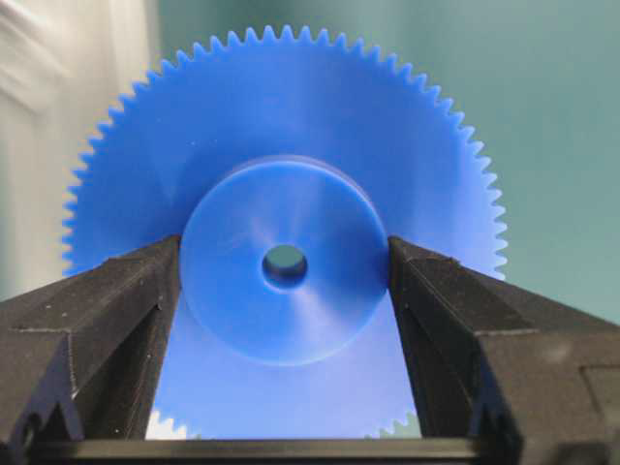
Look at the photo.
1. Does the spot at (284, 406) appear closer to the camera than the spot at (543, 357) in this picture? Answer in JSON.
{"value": false}
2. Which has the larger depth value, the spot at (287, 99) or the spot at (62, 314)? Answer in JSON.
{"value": "spot at (287, 99)"}
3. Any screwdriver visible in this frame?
No, none visible.
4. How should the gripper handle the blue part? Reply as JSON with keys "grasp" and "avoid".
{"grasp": "hold the raised round center from opposite sides with light, even force", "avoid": "squeezing or knocking the teeth on the rim"}
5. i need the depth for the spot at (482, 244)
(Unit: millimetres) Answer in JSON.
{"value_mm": 166}
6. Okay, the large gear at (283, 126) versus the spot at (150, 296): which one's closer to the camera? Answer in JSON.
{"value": "spot at (150, 296)"}
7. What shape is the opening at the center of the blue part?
It's a round hole.
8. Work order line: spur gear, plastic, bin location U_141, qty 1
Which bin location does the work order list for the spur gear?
The work order lists bin location U_141.
